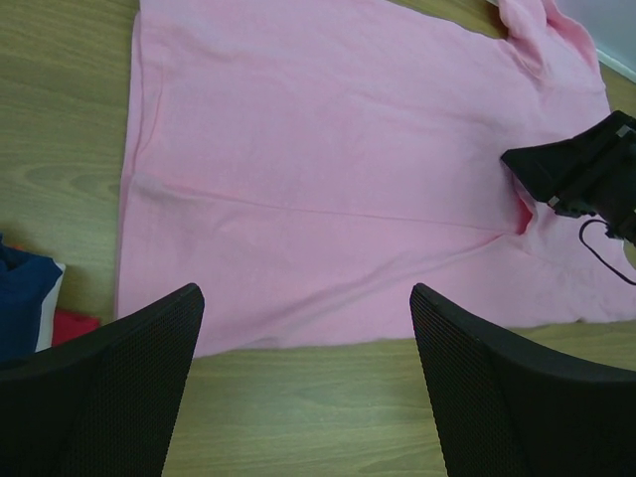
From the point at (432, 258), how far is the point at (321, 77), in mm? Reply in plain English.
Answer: ~206 mm
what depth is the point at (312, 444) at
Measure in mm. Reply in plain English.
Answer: The depth is 324 mm.
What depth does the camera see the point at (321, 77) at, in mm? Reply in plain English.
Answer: Looks like 358 mm.
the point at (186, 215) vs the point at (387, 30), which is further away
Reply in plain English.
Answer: The point at (387, 30), I'd say.
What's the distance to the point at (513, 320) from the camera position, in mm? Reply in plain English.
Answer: It's about 435 mm away.
